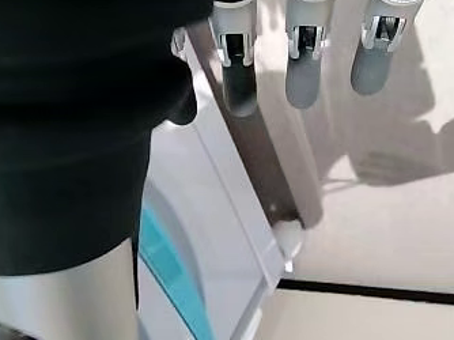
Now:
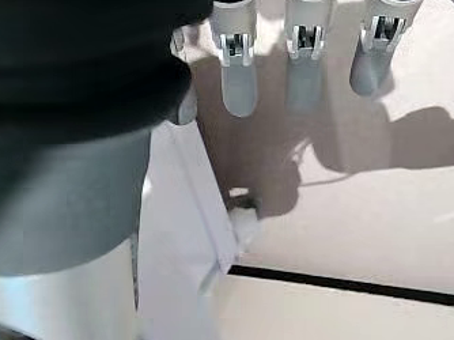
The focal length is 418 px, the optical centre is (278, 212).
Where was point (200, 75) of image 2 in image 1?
hidden
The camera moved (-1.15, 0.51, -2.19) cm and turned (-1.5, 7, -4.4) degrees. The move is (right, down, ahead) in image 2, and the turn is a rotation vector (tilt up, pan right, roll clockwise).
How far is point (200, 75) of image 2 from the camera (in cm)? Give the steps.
In image 1: hidden, so can't triangulate
Depth ≈ 83.4 cm
